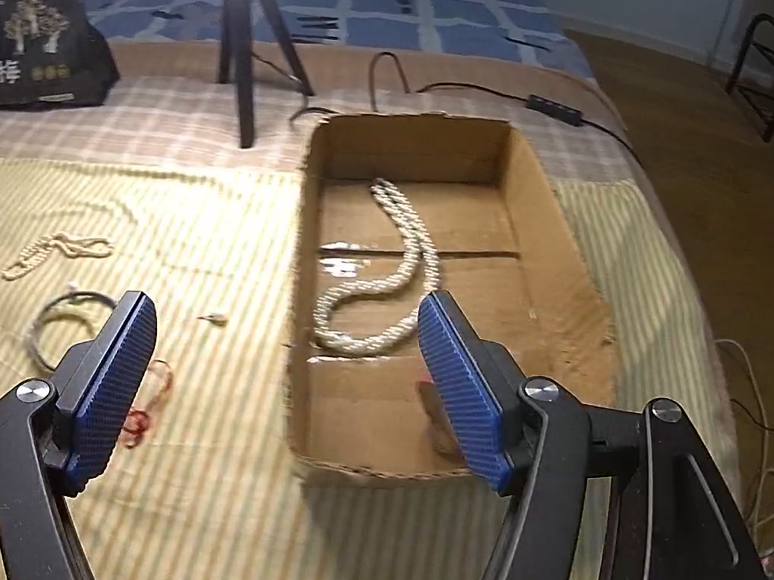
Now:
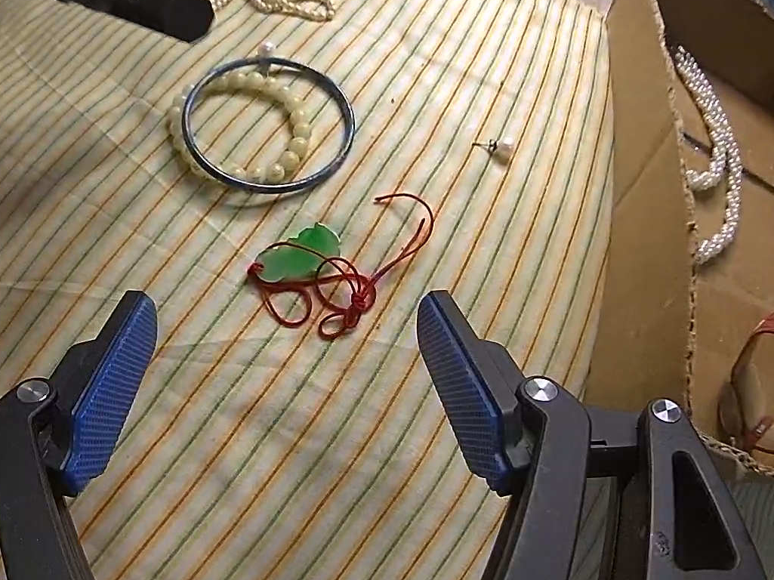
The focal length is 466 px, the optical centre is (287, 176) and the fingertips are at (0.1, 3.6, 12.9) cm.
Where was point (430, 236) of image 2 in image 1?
[175, 381]
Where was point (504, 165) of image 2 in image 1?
[221, 325]
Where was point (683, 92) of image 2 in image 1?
[380, 216]
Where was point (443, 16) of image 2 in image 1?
[183, 230]
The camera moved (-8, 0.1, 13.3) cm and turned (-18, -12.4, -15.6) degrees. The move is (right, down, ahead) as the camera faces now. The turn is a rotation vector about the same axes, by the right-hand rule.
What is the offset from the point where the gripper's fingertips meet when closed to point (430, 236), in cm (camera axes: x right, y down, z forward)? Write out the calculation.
Same point in image 1: (175, 381)
Lens distortion: too large to triangulate
Estimated depth: about 16.6 cm
Right of the camera: about 5.3 cm
Down from the camera: about 2.2 cm
Offset = (right, down, depth) - fingertips = (5.3, 2.2, 16.6) - (0.1, 3.6, 12.9) = (5.2, -1.4, 3.7) cm
Between the fingers? no
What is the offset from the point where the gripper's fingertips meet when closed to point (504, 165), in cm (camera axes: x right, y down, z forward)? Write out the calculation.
Same point in image 1: (221, 325)
Lens distortion: too large to triangulate
Estimated depth: about 18.0 cm
Right of the camera: about 9.1 cm
Down from the camera: about -0.5 cm
Offset = (right, down, depth) - fingertips = (9.1, -0.5, 18.0) - (0.1, 3.6, 12.9) = (9.0, -4.1, 5.1) cm
Between the fingers? no
